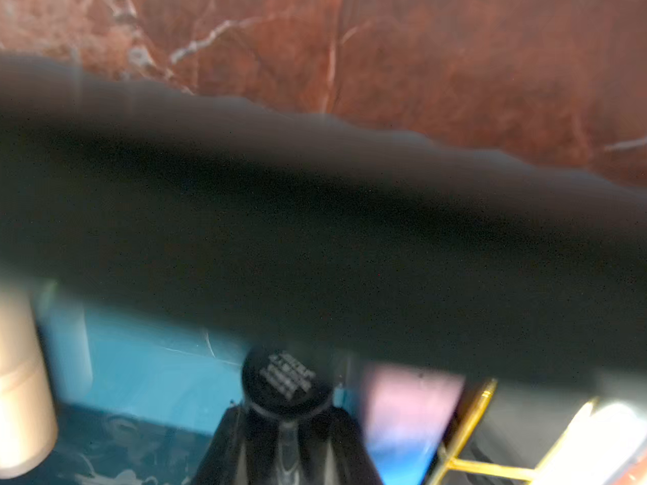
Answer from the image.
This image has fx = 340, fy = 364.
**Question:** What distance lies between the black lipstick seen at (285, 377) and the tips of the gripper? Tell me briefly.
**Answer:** About 2.7 cm straight-line.

